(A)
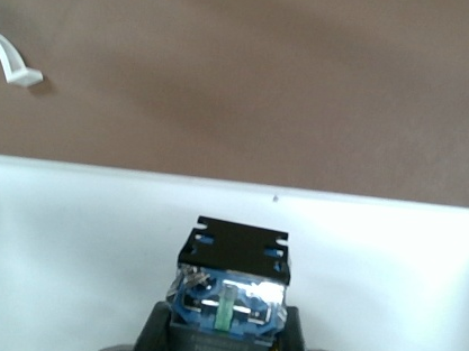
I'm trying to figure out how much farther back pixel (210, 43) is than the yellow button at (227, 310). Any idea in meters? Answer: 0.302 metres
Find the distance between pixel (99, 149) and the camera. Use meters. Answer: 0.451 metres
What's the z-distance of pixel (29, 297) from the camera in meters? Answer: 0.243 metres
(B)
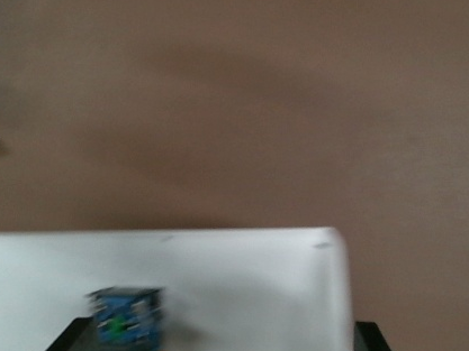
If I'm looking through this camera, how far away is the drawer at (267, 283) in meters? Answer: 0.256 metres
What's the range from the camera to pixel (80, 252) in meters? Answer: 0.274 metres
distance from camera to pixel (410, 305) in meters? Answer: 0.429 metres
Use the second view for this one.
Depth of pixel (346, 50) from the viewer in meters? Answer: 0.450 metres
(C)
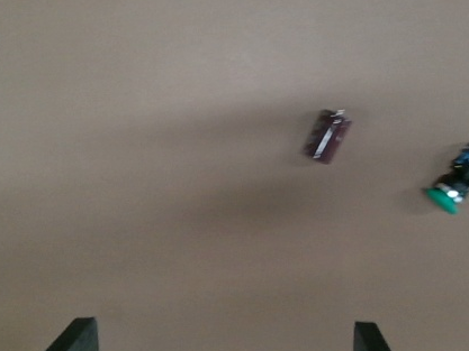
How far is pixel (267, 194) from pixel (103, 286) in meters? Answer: 0.219 metres
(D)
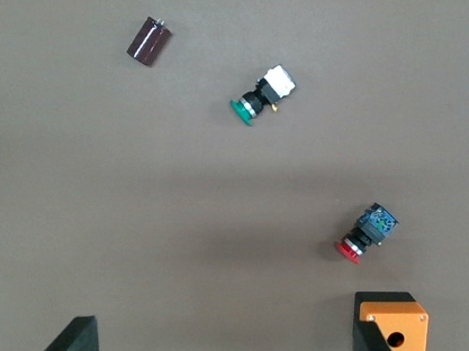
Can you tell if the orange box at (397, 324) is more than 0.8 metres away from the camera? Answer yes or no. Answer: no
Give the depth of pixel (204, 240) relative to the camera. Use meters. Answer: 0.584 metres
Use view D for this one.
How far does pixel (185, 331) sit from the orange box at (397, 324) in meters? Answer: 0.282 metres
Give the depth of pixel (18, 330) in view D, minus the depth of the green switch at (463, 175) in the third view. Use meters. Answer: 0.182 metres
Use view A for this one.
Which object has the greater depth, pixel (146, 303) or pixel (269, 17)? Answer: pixel (269, 17)
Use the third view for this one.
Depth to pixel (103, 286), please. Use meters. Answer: 0.514 metres
